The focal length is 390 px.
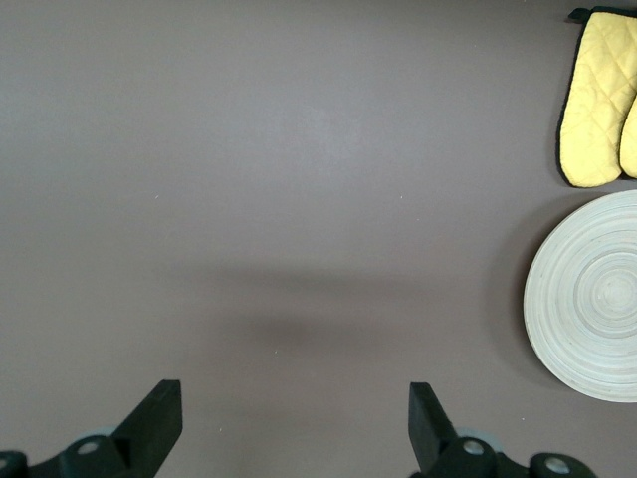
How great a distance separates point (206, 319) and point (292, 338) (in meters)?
0.128

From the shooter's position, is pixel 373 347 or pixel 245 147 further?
pixel 373 347

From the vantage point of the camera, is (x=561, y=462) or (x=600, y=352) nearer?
(x=561, y=462)

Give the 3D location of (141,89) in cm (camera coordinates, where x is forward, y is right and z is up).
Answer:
(52.0, -24.4, 20.9)

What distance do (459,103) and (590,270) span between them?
0.300m

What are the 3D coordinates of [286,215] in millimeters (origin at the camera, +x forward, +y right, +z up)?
(542, -50, 39)

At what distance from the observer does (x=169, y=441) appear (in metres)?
0.140

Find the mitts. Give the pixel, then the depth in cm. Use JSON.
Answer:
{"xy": [597, 100], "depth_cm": 51.8}

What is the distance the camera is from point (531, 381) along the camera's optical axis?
57.4 centimetres

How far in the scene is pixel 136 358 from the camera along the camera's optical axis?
0.568 meters

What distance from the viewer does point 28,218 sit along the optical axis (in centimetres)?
54.3

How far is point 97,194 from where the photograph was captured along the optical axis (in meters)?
0.539

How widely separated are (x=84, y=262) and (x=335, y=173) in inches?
15.06

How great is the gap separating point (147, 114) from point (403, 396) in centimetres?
54.6

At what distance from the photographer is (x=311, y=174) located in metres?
0.534

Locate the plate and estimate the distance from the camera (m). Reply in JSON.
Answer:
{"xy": [587, 299], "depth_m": 0.539}

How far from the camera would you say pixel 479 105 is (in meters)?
0.522

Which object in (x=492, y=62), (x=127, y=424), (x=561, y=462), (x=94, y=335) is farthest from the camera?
(x=94, y=335)

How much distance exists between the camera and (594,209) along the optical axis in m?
0.535
